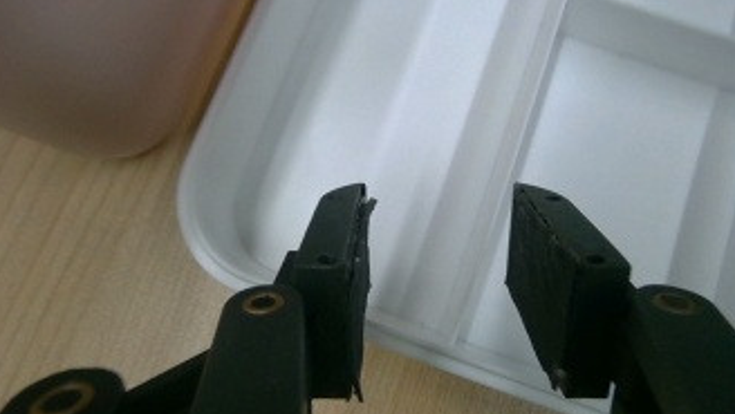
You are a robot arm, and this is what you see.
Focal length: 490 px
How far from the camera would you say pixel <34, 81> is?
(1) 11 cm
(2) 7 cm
(1) 11 cm
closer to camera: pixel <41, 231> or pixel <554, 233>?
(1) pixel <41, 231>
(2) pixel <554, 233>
(2) pixel <554, 233>
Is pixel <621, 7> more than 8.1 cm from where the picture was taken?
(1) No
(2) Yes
(2) Yes
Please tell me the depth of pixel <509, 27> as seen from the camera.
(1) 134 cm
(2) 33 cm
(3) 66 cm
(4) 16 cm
(4) 16 cm
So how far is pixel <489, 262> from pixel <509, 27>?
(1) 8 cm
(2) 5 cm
(1) 8 cm
